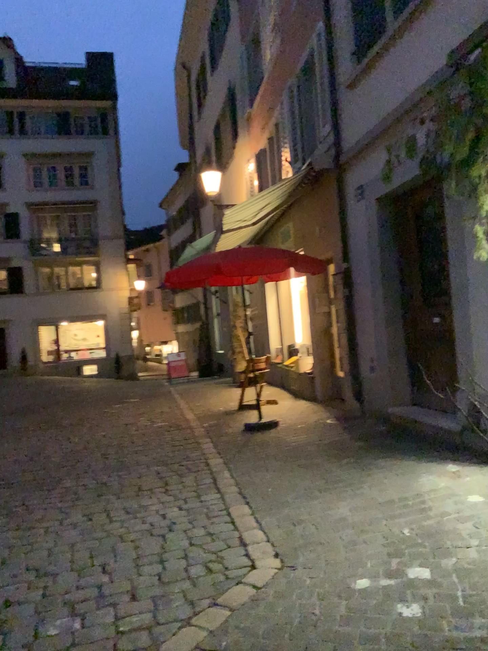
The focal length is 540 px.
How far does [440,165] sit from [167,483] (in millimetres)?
3207

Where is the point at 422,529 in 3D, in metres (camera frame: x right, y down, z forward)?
(1.00, 1.18, 3.02)

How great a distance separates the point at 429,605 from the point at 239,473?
2.34 m

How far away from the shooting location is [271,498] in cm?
382

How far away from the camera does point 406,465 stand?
13.5ft

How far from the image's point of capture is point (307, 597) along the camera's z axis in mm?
2482

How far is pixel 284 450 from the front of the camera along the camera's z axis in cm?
500

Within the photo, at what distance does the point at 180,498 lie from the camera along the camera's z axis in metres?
4.05

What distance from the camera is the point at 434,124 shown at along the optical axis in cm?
383

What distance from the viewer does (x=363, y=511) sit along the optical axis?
11.1ft

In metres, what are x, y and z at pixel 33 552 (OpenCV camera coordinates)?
(-1.28, 1.42, 3.29)

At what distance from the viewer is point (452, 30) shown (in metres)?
4.10

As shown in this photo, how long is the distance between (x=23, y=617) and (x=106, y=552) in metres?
0.71

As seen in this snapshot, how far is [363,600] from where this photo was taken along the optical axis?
94.5 inches

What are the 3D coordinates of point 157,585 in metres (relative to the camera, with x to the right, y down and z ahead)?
(-0.44, 1.36, 2.76)
